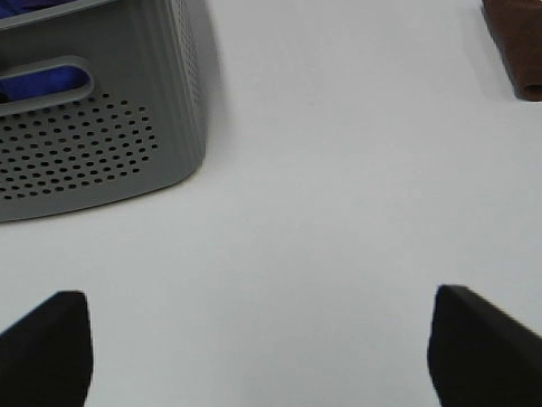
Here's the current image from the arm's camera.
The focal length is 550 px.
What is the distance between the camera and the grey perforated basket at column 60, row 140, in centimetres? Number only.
40.5
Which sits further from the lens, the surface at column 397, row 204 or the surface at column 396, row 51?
surface at column 396, row 51
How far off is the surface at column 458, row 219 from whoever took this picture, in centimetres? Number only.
44.2
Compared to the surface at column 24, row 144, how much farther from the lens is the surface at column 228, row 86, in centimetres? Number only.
16.8
